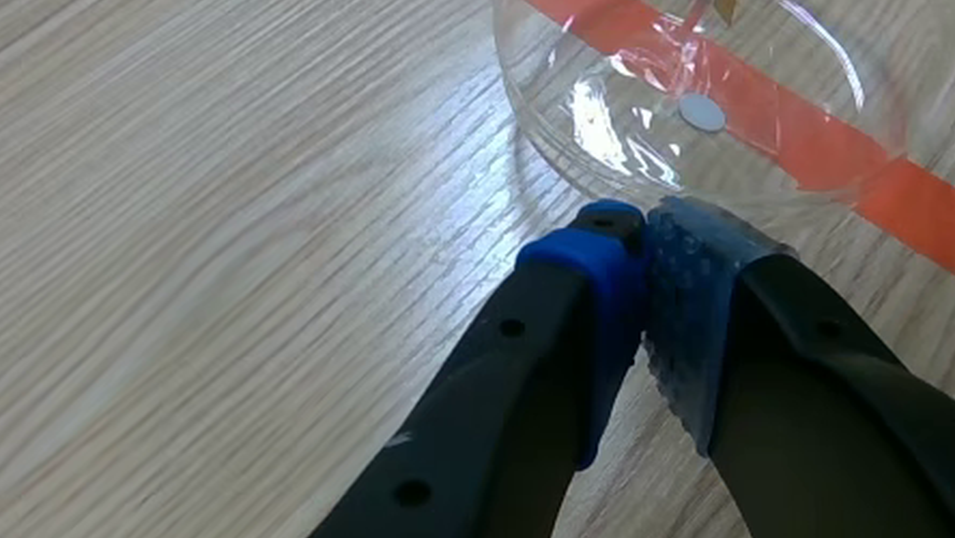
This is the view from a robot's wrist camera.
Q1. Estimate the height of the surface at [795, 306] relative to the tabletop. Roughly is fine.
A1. ~52 millimetres.

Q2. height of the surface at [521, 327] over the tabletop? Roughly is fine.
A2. ~51 millimetres.

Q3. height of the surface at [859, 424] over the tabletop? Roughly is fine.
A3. ~63 millimetres.

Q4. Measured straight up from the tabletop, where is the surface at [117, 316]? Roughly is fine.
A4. ~0 millimetres.

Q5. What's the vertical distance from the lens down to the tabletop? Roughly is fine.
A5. ~155 millimetres.

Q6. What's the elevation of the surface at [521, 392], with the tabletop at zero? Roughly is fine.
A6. ~61 millimetres.

